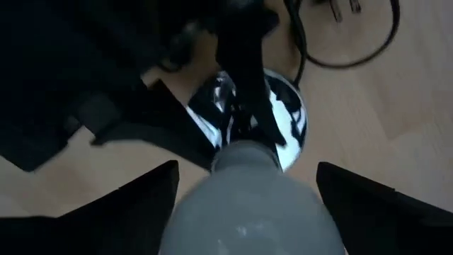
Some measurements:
The lateral move that lines the hand up with the bulb at <243, 208> is 6 mm left.
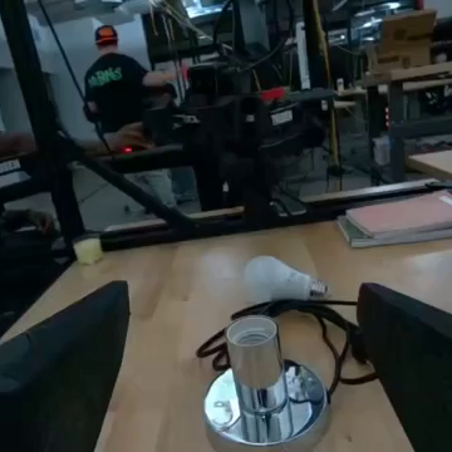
The lateral move that lines the hand up with the socket at <259, 384> is 27 mm right.
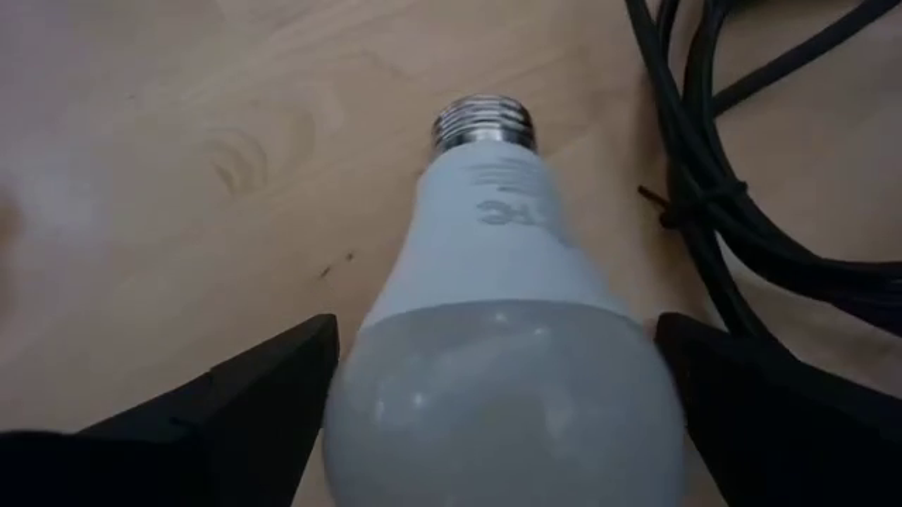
The lateral move that lines the hand up with the white lightbulb at <492, 351> is 5 mm left.
